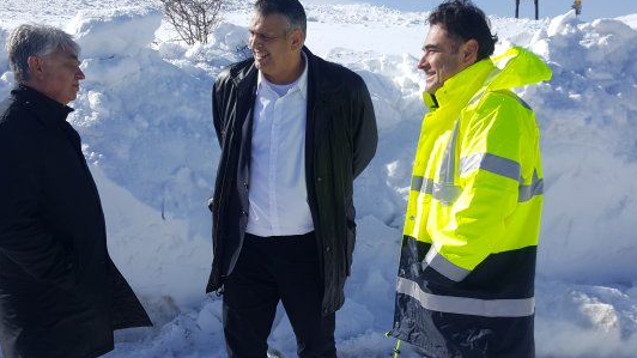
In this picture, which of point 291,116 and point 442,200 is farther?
point 291,116

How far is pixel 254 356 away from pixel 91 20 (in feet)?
13.1

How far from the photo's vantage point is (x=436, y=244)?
2431mm

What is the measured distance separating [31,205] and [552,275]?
431 centimetres

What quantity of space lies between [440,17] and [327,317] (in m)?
1.35

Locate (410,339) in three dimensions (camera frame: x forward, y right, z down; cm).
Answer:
(265, 34, 59)

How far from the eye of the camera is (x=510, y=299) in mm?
2433

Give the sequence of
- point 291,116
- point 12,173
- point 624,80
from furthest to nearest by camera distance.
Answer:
1. point 624,80
2. point 291,116
3. point 12,173

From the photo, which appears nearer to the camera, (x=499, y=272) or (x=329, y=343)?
(x=499, y=272)

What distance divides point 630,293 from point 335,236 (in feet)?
9.94

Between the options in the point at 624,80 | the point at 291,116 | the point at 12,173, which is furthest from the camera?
the point at 624,80

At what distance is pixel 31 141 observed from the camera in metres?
2.43

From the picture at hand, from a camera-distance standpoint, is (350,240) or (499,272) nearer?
(499,272)

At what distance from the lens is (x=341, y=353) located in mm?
4420

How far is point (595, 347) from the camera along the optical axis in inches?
171

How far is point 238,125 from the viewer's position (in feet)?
9.99

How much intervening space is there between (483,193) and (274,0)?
1199 millimetres

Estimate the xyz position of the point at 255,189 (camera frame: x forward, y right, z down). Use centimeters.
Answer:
(304, -27, 5)

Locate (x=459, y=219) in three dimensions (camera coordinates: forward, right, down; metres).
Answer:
(2.32, 0.45, 0.13)

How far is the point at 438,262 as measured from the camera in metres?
2.41

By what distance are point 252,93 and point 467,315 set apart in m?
1.29

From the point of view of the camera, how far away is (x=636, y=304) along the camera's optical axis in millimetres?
4782

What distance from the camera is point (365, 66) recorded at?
286 inches
